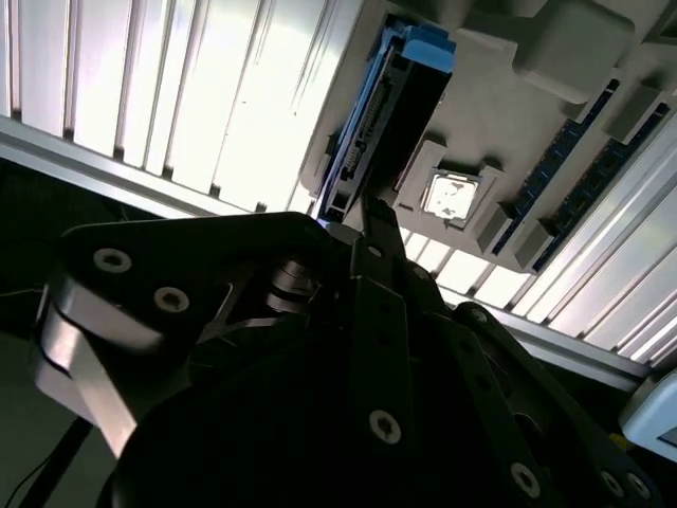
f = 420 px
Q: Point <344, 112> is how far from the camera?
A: Depth: 0.299 m.
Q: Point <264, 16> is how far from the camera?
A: Depth: 0.273 m.
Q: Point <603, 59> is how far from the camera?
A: Depth: 0.144 m.
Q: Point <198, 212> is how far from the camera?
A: Depth: 0.354 m.
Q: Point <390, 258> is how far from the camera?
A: Depth: 0.123 m.
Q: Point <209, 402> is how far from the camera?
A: Depth: 0.065 m.
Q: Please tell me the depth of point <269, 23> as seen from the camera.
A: Its depth is about 0.275 m.
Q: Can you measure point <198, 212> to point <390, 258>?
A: About 0.269 m, straight-line.
